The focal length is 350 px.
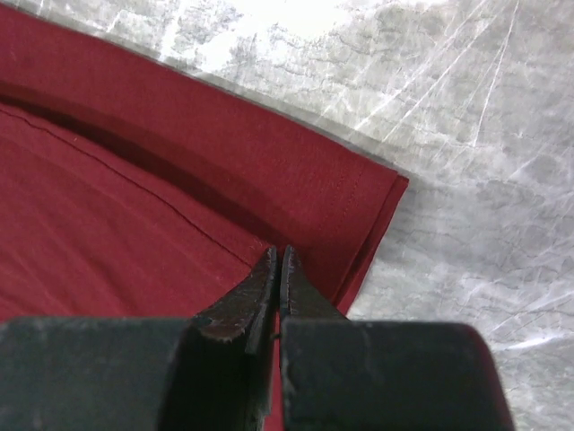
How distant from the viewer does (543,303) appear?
17.6 centimetres

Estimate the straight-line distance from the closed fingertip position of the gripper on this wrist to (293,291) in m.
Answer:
0.053

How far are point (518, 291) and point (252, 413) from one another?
16.1cm

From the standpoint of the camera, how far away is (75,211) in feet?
0.806

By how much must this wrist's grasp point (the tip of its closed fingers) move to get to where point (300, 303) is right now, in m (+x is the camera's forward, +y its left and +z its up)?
(-0.061, -0.007, -0.004)

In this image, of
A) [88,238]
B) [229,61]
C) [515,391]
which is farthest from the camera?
[88,238]

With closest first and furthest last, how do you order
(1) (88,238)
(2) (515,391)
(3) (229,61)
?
(3) (229,61) → (2) (515,391) → (1) (88,238)

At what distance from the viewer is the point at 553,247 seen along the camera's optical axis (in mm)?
165

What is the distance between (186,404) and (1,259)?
1.133 feet

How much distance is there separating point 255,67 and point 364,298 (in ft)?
0.458

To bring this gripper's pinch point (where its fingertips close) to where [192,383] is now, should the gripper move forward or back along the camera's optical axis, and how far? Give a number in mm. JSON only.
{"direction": "back", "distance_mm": 112}

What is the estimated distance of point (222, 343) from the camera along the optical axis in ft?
0.141

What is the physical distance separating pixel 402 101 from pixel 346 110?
0.026 metres

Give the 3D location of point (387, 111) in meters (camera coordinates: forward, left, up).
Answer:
(0.165, -0.043, 0.048)

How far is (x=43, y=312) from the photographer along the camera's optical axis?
0.985 feet

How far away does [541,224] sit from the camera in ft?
0.533

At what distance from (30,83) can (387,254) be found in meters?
0.237

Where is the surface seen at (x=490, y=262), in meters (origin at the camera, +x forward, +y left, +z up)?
(0.176, -0.099, -0.025)

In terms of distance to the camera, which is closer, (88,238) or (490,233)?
(490,233)

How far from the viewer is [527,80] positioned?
0.144m

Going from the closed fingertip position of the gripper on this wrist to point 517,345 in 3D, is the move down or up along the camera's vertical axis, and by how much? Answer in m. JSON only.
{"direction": "down", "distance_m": 0.052}

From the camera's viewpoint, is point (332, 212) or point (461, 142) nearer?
point (461, 142)

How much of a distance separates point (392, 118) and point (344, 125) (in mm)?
23

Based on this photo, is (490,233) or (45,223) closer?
(490,233)

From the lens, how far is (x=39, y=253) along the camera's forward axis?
273 mm

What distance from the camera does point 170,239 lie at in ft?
0.744

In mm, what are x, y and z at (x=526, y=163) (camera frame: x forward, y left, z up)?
(155, -103, 22)
